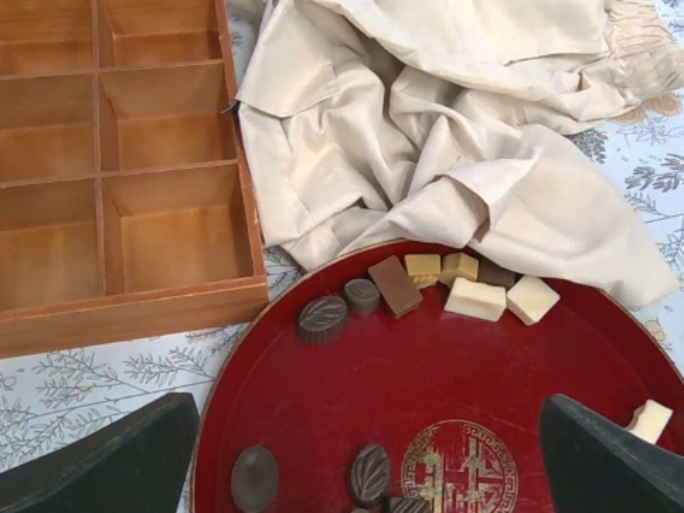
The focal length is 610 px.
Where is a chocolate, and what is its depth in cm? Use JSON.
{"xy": [255, 469], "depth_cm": 32.8}
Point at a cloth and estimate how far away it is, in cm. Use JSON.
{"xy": [421, 85], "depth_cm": 42.3}
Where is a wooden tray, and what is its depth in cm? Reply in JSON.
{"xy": [101, 238], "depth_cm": 35.2}
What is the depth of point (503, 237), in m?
0.377
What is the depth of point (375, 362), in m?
0.379
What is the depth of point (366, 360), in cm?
37.8
